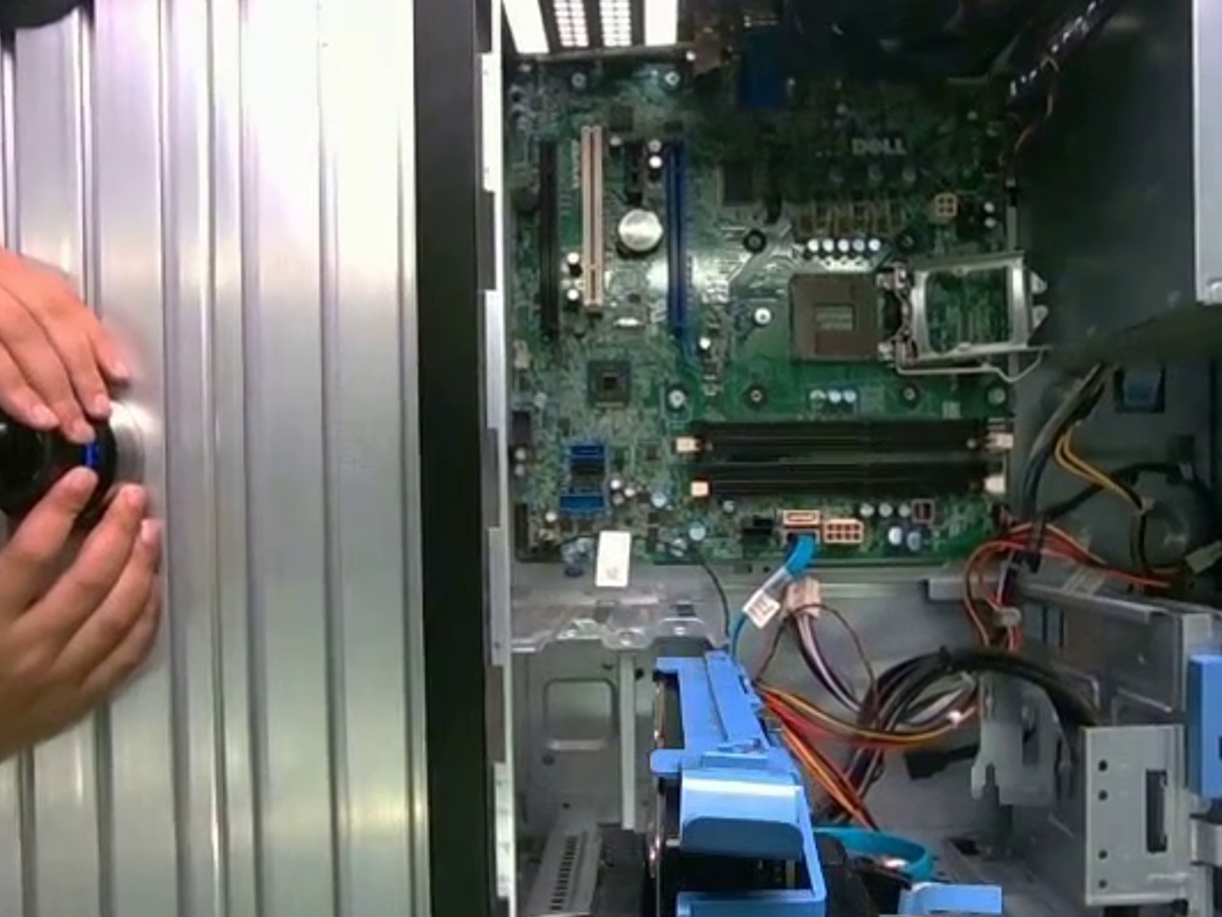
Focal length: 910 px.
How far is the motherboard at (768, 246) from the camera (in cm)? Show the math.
Physical size ≈ 22.7 cm
Opposite edges: (766, 79), (772, 552)
Size in pixels = sqrt((772 - 766)^2 + (552 - 79)^2) = 473 px
Depth = focal length * physical size / size in pixels = 910 * 22.7 / 473 = 43.7 cm
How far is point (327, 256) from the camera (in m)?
0.455
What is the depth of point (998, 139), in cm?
44.0
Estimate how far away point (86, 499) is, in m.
0.419
